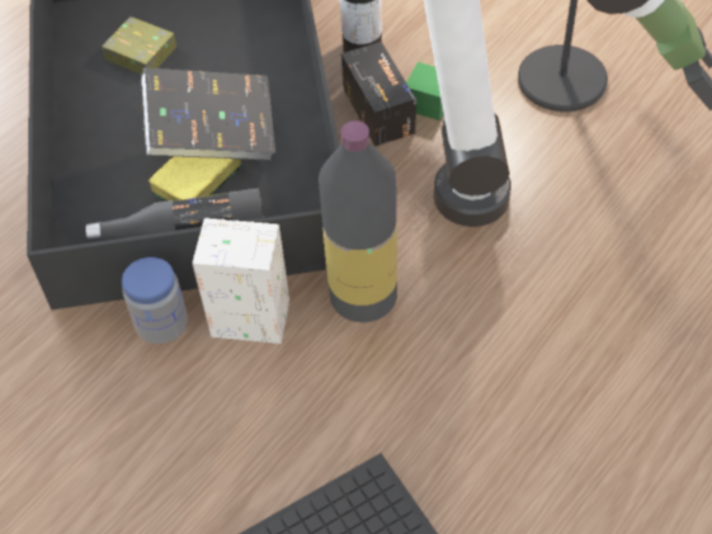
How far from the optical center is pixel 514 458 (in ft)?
4.511

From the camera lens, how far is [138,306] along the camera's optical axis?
4.646 ft

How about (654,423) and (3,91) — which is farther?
(3,91)

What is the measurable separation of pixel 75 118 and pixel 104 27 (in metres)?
0.193

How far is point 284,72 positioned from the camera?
5.760 feet

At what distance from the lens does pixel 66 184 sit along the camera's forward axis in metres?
1.643

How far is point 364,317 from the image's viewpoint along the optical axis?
148.4 centimetres

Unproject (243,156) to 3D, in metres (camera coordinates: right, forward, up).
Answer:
(-0.156, 1.620, 0.152)

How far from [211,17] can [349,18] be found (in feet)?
0.841

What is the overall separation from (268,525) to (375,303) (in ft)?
1.019

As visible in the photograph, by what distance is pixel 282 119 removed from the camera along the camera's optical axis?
1700mm

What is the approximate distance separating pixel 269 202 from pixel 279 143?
4.21 inches

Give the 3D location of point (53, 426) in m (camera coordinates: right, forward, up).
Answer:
(-0.367, 1.421, -0.194)

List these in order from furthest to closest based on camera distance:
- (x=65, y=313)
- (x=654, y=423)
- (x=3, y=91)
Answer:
(x=3, y=91), (x=65, y=313), (x=654, y=423)

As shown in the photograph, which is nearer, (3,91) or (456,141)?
(456,141)

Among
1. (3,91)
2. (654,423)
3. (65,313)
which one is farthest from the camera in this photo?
(3,91)

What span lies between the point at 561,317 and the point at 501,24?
0.540m

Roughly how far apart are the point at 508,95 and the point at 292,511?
0.719 meters

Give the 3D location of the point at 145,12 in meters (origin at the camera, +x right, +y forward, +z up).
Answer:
(-0.331, 1.845, 0.401)

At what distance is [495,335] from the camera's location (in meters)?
1.475

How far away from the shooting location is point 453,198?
1.562 m

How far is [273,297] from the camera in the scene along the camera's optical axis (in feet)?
4.583
